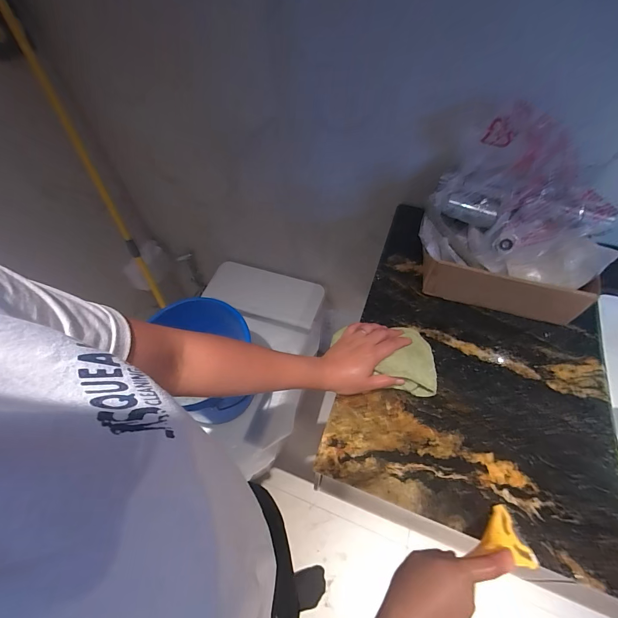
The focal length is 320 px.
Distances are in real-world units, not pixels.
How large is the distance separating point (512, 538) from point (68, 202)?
1116 mm

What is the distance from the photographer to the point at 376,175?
70.6 centimetres

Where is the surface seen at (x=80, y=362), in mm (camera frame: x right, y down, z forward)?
(-146, 34, 201)

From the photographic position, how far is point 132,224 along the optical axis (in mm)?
1073

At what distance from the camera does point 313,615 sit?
0.943 m

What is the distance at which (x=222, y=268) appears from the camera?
110.4 cm

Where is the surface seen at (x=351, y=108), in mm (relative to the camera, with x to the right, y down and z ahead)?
(73, -348, 556)

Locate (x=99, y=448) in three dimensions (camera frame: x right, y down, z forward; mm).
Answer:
(-114, 75, 172)

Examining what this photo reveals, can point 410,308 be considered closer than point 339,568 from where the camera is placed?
Yes

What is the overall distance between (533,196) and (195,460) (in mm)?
595

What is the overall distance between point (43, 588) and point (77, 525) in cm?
2.3

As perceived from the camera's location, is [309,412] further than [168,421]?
Yes

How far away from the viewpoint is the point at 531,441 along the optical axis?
450 millimetres

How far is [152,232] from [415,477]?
1065mm

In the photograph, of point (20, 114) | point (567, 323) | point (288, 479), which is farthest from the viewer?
point (288, 479)

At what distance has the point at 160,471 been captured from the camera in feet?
0.637

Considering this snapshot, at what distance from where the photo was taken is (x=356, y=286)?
1.004m

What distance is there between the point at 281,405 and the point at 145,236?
0.760 m

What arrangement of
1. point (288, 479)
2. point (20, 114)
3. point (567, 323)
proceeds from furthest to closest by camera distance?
1. point (288, 479)
2. point (20, 114)
3. point (567, 323)

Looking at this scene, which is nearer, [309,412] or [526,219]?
[526,219]

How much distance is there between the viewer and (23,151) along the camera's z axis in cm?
71.6

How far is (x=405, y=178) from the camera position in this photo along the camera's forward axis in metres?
0.695

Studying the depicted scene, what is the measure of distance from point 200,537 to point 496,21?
59.9 centimetres
